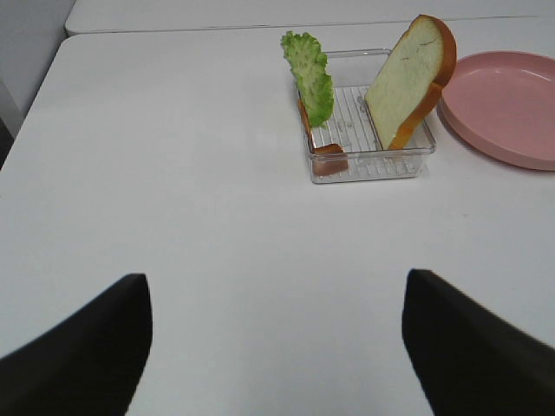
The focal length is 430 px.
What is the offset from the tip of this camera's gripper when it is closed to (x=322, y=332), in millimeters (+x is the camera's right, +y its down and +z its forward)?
(39, 90, 243)

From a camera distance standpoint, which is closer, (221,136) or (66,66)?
(221,136)

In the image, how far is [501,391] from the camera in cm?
7.5

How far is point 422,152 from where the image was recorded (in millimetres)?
440

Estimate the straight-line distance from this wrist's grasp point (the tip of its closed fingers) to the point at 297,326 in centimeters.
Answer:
26.1

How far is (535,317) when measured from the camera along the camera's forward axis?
37.4 centimetres

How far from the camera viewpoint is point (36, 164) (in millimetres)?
488

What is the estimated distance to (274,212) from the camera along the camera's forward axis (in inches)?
17.57

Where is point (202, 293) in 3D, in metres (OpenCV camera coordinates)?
(-0.066, 0.094, 0.386)

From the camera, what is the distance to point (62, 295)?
1.259ft

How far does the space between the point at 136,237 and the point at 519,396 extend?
0.397m

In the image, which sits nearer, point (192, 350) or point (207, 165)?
point (192, 350)

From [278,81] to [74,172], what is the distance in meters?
0.288

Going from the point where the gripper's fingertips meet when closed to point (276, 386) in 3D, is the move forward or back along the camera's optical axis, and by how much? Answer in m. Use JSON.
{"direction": "forward", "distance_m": 0.214}

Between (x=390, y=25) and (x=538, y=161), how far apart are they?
0.340 m

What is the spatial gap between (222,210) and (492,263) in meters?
0.269

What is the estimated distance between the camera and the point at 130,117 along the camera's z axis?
0.543 m

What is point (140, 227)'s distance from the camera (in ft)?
1.419

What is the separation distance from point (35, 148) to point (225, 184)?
0.757 feet

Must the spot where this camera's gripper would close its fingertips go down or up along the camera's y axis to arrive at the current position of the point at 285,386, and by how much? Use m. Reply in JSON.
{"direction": "down", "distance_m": 0.122}

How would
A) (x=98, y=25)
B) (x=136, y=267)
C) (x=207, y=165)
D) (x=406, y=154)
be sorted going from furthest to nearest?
1. (x=98, y=25)
2. (x=207, y=165)
3. (x=406, y=154)
4. (x=136, y=267)

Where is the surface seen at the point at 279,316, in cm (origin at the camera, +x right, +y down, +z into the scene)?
(0.3, 11.1, 37.2)

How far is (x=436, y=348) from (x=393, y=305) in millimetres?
295

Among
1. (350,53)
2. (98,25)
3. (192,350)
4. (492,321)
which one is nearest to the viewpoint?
(492,321)

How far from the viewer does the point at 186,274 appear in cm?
39.8

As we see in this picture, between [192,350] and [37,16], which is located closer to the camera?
[192,350]

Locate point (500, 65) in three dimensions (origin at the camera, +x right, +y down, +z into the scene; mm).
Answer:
(309, -170, 594)
